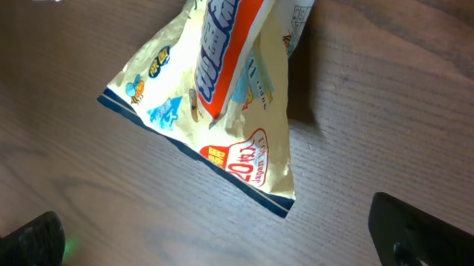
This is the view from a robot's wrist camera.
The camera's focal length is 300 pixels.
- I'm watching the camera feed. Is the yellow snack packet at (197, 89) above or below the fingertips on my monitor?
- above
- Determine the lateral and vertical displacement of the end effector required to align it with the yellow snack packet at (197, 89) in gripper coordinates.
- left 0.2 inches and up 1.1 inches
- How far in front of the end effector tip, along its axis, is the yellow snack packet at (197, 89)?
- 2.0 inches
